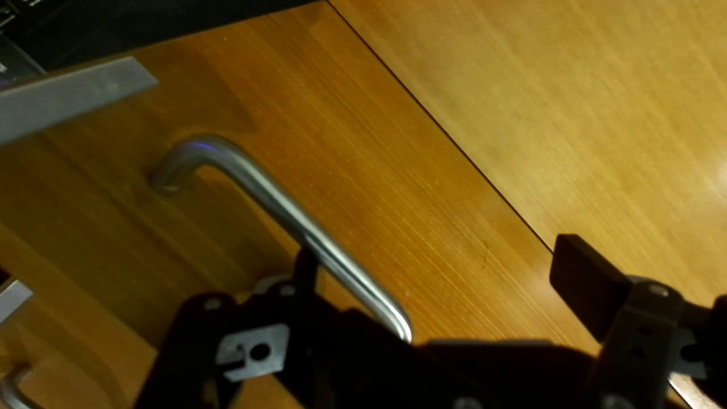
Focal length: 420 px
### Who's closer to the camera, the point at (604,300) or the point at (588,371)?
The point at (588,371)

### Along the viewing direction, how far away is the point at (647,306)?
10.7 cm

### Which is farther from the spot the photo was taken from, the point at (619,321) or the point at (693,372)?
The point at (693,372)

### Please report the distance between the lens and the point at (397,341).
8.7 cm

